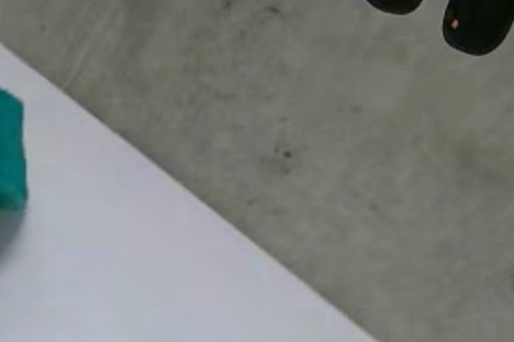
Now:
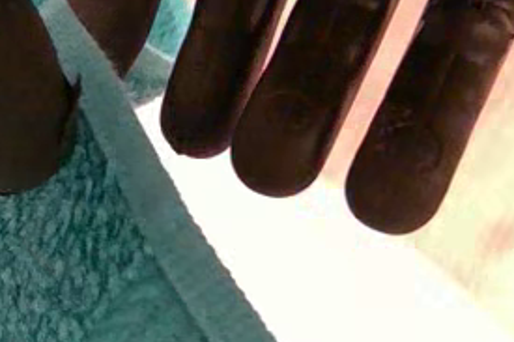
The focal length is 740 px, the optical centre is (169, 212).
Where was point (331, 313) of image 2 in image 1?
[89, 231]
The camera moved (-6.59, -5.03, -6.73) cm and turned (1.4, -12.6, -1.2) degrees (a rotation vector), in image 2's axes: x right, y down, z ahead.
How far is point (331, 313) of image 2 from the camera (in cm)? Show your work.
In image 1: (89, 231)
Lens distortion: small
Corrected for the turn = (89, 231) rotated by (-1.4, 12.6, 1.2) degrees = (252, 249)
Parallax in x = 252 - 331 = -79 px
Pixels from centre = 252 - 169 = 83 px
Depth = (focal length * move right - pixels from centre * move ahead) / parallax = (740 * (-6.59) - 83 * (-6.73)) / (-79) = (-4876.6 - (-558.59)) / (-79) = -4318.01 / (-79) = 54.7 cm
